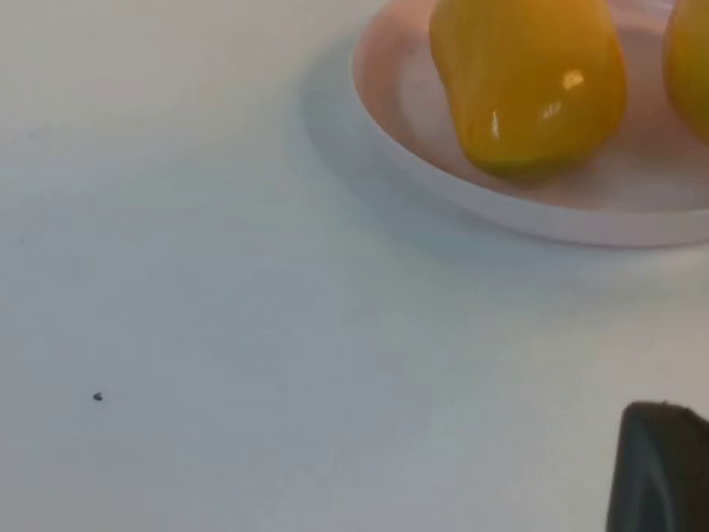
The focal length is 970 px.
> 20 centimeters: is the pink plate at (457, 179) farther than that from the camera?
Yep
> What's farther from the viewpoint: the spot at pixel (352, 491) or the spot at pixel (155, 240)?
The spot at pixel (155, 240) is deeper.
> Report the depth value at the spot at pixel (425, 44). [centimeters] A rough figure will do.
41 centimeters.
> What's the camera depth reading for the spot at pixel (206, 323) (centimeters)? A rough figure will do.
30 centimeters, roughly.
